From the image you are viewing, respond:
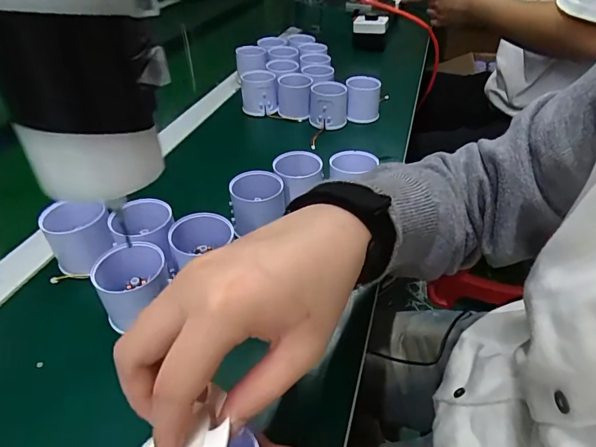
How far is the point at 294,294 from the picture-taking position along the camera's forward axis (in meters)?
0.178

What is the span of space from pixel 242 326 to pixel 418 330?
0.418m

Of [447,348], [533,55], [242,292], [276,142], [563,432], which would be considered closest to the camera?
[242,292]

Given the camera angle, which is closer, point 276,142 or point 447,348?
point 447,348

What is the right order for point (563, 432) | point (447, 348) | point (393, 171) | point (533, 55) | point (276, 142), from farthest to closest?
1. point (533, 55)
2. point (276, 142)
3. point (447, 348)
4. point (393, 171)
5. point (563, 432)

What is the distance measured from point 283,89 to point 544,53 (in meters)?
0.598

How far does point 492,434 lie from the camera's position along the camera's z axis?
0.368 metres

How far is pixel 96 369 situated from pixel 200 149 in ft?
1.061

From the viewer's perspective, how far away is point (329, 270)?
0.188m

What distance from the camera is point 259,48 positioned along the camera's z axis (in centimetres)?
73.7

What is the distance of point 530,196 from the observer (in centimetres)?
26.9

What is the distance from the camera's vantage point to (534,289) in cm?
26.3

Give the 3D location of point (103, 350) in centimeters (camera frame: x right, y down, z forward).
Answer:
(-15.0, 9.8, 33.7)

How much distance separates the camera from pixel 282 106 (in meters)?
0.639

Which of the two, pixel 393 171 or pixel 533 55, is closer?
pixel 393 171

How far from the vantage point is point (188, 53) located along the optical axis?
1.327 meters

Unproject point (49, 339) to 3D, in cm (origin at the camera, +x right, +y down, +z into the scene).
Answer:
(-18.9, 8.8, 33.4)

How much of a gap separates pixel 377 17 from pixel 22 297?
0.804m

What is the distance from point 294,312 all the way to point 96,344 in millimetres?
230

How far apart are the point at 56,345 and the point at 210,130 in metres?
0.346

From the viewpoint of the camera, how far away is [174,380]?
164 millimetres

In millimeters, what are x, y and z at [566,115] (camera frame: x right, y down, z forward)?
(170, -69, 253)

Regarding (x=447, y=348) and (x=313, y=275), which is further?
(x=447, y=348)
